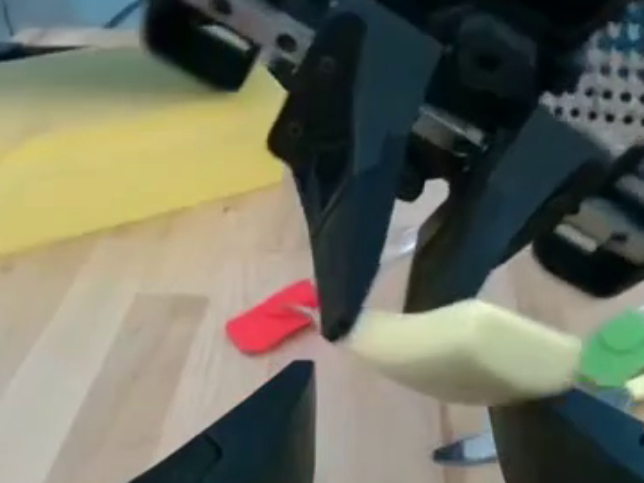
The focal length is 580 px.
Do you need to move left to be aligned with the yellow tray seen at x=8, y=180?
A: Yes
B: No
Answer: A
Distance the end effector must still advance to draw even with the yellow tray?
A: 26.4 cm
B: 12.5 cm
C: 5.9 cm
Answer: A
